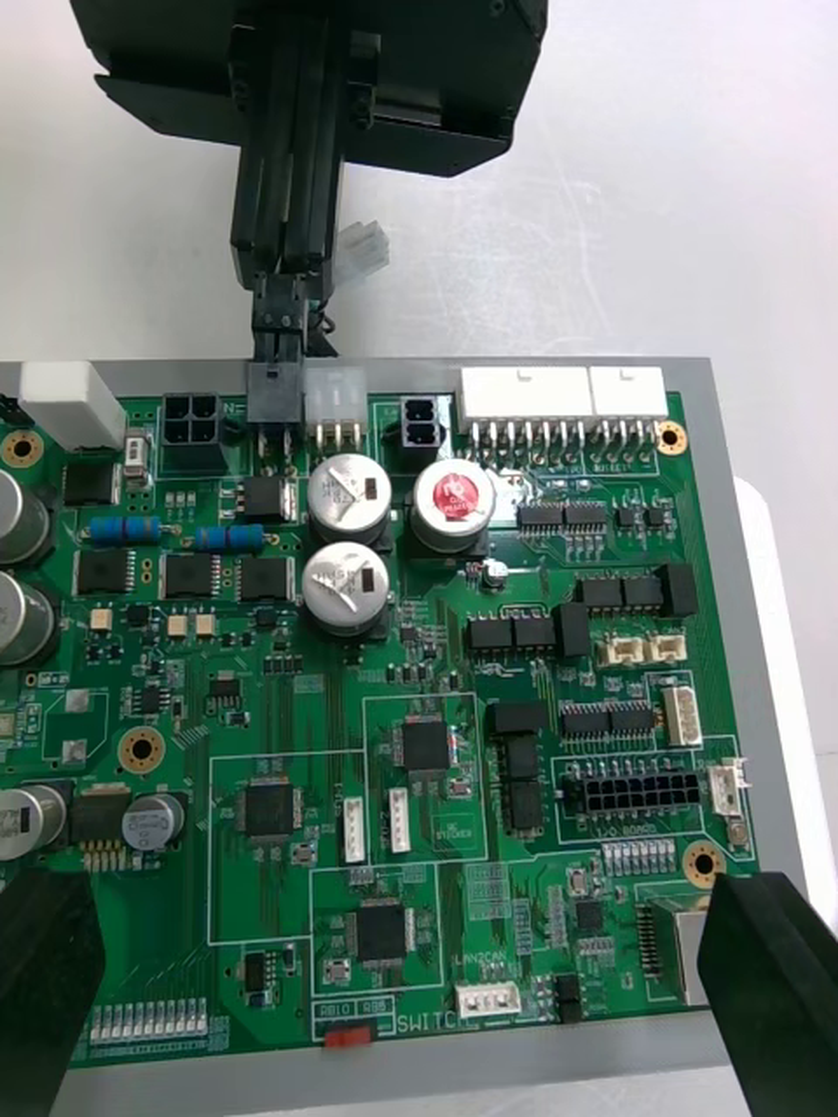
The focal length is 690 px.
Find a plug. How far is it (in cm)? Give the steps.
Position in the image: (273, 388)
Edges: (247, 394), (302, 394)
Apparent size = 302 - 247 = 55 px
Actual size ~ 1.2 cm
Depth = focal length * actual size / apparent size = 690 * 1.2 / 55 = 15.1 cm
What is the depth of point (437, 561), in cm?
15.9
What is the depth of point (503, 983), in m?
0.14
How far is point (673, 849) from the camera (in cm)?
14.6
